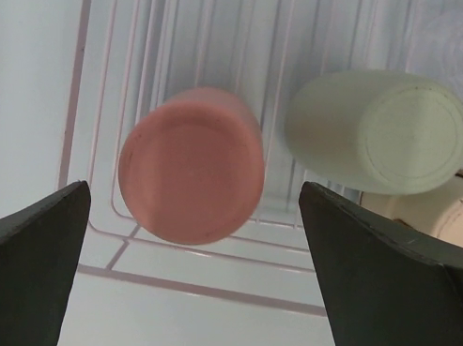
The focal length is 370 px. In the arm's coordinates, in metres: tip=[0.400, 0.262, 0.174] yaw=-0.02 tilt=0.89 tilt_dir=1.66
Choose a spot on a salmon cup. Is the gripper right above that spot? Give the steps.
Salmon cup: pixel (191, 165)
Going straight down, the gripper lands at: (193, 189)
Offset right in the image ≈ -0.001 m
Offset up in the image ≈ 0.010 m
Image right, in the arm's axes = (cos(yaw), sin(yaw)) = (cos(-0.02), sin(-0.02)) = (1.000, -0.020)
Image up, in the arm's axes = (-sin(yaw), cos(yaw)) = (0.020, 1.000)
Move = offset right * image right + offset up * image up = -0.001 * (1.000, -0.020) + 0.010 * (0.020, 1.000) = (-0.001, 0.010) m
Goal = tip + move = (0.400, 0.262) + (-0.001, 0.010) = (0.399, 0.272) m
Distance to move = sqrt((-0.001)^2 + 0.010^2) = 0.010 m
Lined up (within 0.02 m)? 0.010 < 0.02, so yes
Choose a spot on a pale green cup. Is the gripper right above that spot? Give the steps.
Pale green cup: pixel (376, 132)
Going straight down, the gripper lands at: (193, 189)
Offset right in the image ≈ 0.079 m
Offset up in the image ≈ 0.024 m
Image right, in the arm's axes = (cos(yaw), sin(yaw)) = (cos(-0.02), sin(-0.02)) = (1.000, -0.020)
Image up, in the arm's axes = (-sin(yaw), cos(yaw)) = (0.020, 1.000)
Move = offset right * image right + offset up * image up = 0.079 * (1.000, -0.020) + 0.024 * (0.020, 1.000) = (0.079, 0.022) m
Goal = tip + move = (0.400, 0.262) + (0.079, 0.022) = (0.479, 0.284) m
Distance to move = sqrt(0.079^2 + 0.022^2) = 0.082 m
Lined up (within 0.02 m)? 0.082 >= 0.02, so no
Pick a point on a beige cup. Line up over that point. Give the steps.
Beige cup: pixel (446, 212)
Going straight down, the gripper lands at: (193, 189)
Offset right in the image ≈ 0.122 m
Offset up in the image ≈ -0.017 m
Image right, in the arm's axes = (cos(yaw), sin(yaw)) = (cos(-0.02), sin(-0.02)) = (1.000, -0.020)
Image up, in the arm's axes = (-sin(yaw), cos(yaw)) = (0.020, 1.000)
Move = offset right * image right + offset up * image up = 0.122 * (1.000, -0.020) + (-0.017) * (0.020, 1.000) = (0.122, -0.019) m
Goal = tip + move = (0.400, 0.262) + (0.122, -0.019) = (0.522, 0.243) m
Distance to move = sqrt(0.122^2 + (-0.019)^2) = 0.123 m
Lined up before moving (within 0.02 m)? 0.123 >= 0.02, so no
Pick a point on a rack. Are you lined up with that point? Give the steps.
Rack: pixel (138, 34)
Going straight down, the gripper lands at: (193, 189)
Offset right in the image ≈ -0.066 m
Offset up in the image ≈ 0.111 m
Image right, in the arm's axes = (cos(yaw), sin(yaw)) = (cos(-0.02), sin(-0.02)) = (1.000, -0.020)
Image up, in the arm's axes = (-sin(yaw), cos(yaw)) = (0.020, 1.000)
Move = offset right * image right + offset up * image up = -0.066 * (1.000, -0.020) + 0.111 * (0.020, 1.000) = (-0.064, 0.112) m
Goal = tip + move = (0.400, 0.262) + (-0.064, 0.112) = (0.336, 0.374) m
Distance to move = sqrt((-0.064)^2 + 0.112^2) = 0.129 m
Lined up (within 0.02 m)? 0.129 >= 0.02, so no
